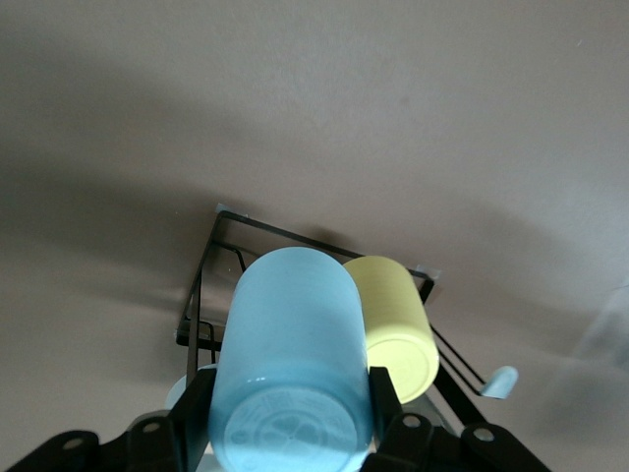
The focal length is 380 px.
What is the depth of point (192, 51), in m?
0.273
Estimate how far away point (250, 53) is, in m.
0.283
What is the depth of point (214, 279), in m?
0.346
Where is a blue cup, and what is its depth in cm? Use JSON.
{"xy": [291, 407], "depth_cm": 11.7}
